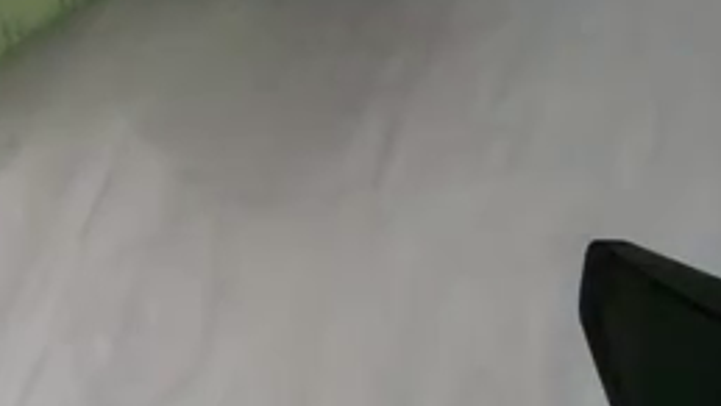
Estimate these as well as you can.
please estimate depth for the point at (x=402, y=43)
Approx. 26.0 cm.
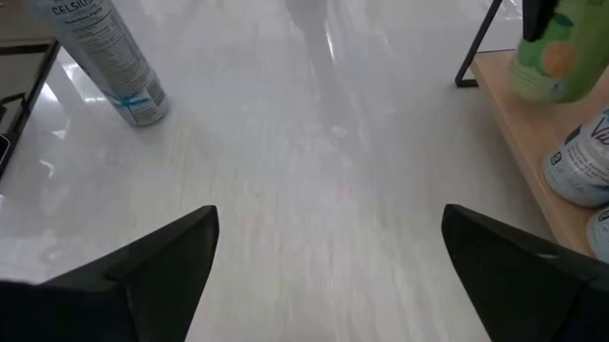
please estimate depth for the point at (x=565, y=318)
Approx. 6.4 cm.
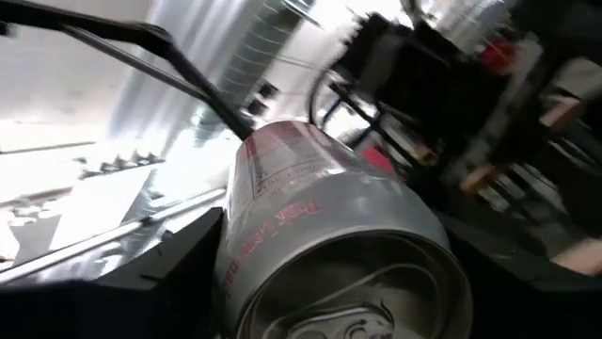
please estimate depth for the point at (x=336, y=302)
Approx. 7.3 cm.
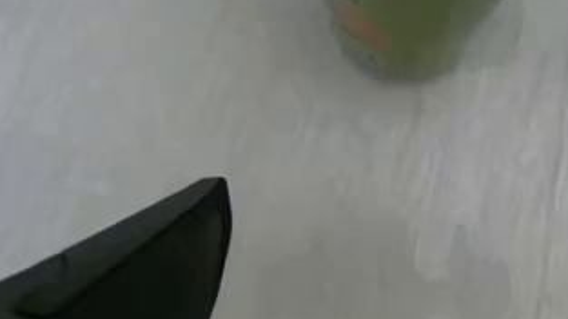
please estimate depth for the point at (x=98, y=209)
Approx. 25.1 cm.
